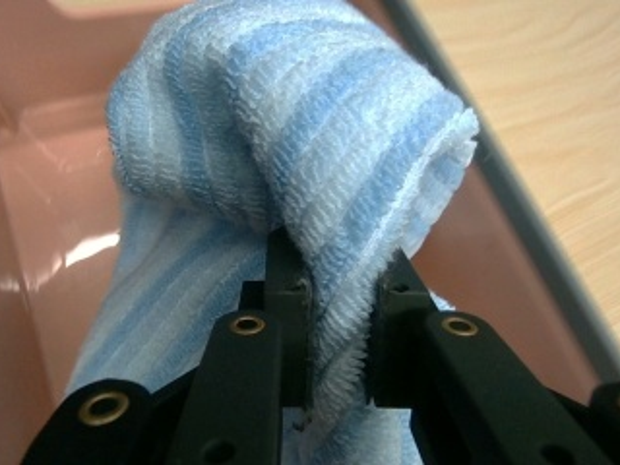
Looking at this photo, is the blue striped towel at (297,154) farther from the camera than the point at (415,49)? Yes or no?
No.
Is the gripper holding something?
Yes, it is.
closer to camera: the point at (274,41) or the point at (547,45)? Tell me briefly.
The point at (274,41) is nearer.
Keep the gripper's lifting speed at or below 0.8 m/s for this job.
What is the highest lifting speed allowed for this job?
0.8 m/s
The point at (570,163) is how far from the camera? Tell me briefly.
30.8 centimetres or so.
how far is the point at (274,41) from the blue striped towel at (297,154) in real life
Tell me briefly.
Roughly 2.8 centimetres.
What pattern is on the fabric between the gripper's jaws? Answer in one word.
Striped
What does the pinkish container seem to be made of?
It seems to be made of plastic.
